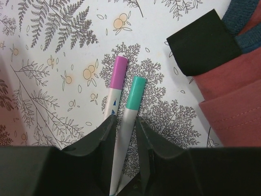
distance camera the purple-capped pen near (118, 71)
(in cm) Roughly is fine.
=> Maybe 15 cm.
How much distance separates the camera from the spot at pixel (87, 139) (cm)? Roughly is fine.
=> Its depth is about 9 cm.
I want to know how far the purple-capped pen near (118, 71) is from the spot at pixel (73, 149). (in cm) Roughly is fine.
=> roughly 9 cm
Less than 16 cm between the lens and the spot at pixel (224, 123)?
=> yep
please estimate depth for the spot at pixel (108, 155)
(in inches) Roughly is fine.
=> Around 4 in.
